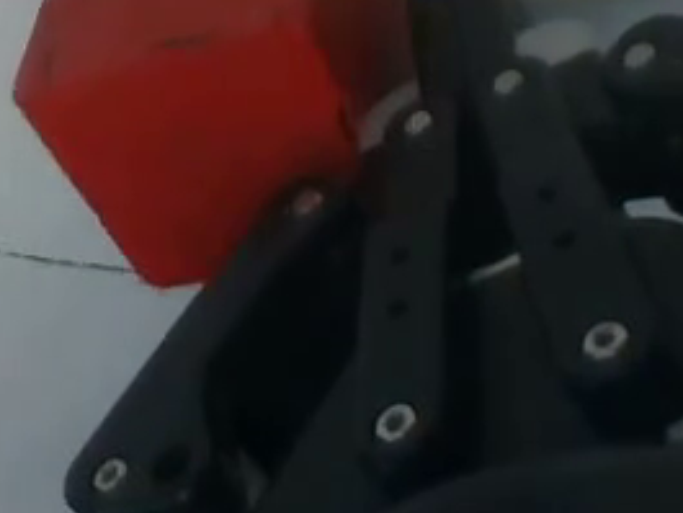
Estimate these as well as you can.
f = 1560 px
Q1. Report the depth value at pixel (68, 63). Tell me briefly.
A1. From the lens, pixel (68, 63) is about 0.217 meters away.

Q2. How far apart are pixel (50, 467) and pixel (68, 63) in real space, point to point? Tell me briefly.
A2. The 3D distance between pixel (50, 467) and pixel (68, 63) comes to 0.206 meters.

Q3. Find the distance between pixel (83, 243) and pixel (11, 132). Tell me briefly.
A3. Straight-line distance, pixel (83, 243) to pixel (11, 132): 0.034 meters.

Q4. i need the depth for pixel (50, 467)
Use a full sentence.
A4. The distance between the camera and pixel (50, 467) comes out to 0.402 meters.

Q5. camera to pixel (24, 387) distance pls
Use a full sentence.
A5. The estimated depth of pixel (24, 387) from the camera is 0.376 meters.

